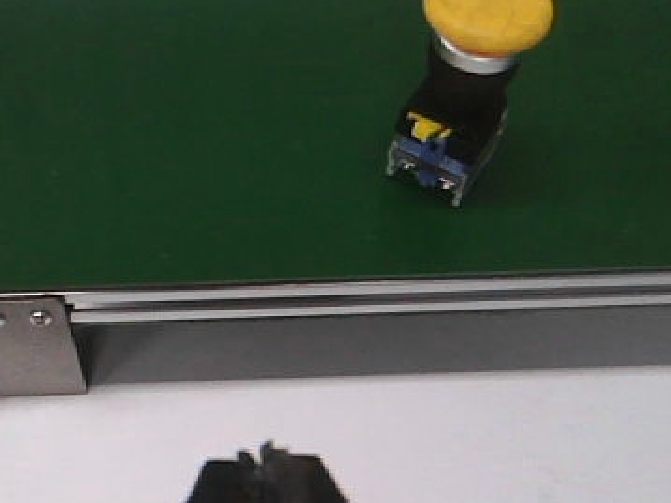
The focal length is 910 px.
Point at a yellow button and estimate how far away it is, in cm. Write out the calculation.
Pixel: (488, 8)
Edges: (425, 8), (552, 8)
Size in the image = 552 − 425 = 127 px
Real size ≈ 3.8 cm
Depth = focal length × real size ÷ size in the image = 910 × 3.8 ÷ 127 = 27.2 cm
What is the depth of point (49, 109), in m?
0.35
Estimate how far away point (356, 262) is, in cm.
31.3
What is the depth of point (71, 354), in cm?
33.4
